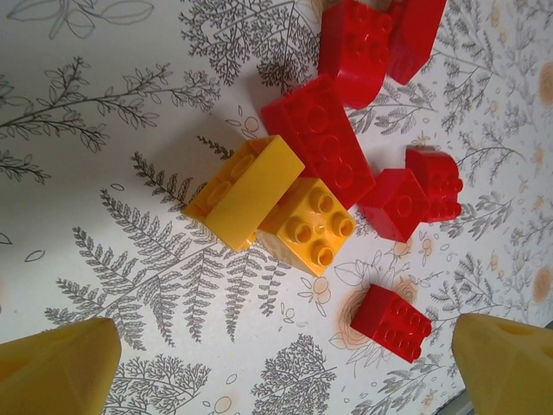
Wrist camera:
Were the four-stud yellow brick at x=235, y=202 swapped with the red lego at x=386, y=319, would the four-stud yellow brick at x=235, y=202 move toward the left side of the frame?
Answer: No
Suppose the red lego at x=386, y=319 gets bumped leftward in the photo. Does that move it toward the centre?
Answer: Yes
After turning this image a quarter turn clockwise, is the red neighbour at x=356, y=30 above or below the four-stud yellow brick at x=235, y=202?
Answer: Below
